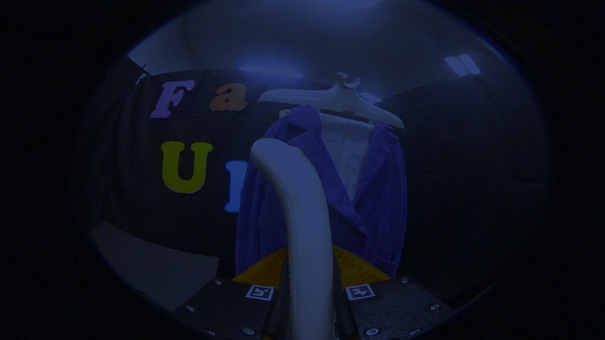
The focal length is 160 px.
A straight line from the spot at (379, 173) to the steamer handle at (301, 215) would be 26.4cm long.
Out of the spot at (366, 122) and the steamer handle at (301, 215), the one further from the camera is the spot at (366, 122).
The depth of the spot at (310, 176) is 12.4cm.
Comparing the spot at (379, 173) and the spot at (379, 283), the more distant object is the spot at (379, 173).
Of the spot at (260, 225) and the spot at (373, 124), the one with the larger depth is the spot at (373, 124).
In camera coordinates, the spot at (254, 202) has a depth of 27.4cm.
